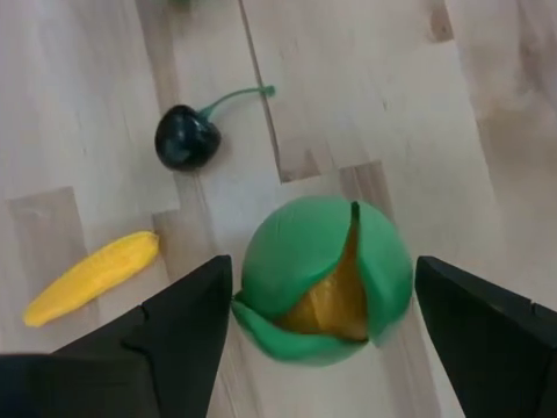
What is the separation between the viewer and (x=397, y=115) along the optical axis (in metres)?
0.160

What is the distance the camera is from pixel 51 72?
0.550 ft

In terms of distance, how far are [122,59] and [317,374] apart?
16.0 centimetres

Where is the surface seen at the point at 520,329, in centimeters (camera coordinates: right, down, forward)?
(4.3, 2.1, 6.5)

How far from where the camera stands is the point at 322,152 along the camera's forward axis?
0.161 m

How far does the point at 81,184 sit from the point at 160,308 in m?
0.115

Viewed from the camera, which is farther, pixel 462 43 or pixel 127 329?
pixel 462 43

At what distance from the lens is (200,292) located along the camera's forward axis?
80mm

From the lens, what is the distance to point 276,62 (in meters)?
0.163

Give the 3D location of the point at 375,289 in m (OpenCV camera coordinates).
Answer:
(0.025, 0.021, 0.097)

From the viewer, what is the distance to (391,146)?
160 millimetres

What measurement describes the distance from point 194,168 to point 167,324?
0.094 m

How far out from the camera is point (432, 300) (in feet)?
0.321

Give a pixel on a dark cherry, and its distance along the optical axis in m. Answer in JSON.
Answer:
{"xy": [186, 137], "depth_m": 0.144}

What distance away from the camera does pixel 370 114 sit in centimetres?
16.0

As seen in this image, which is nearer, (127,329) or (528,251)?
(127,329)

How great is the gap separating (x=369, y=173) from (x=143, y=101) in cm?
10.2
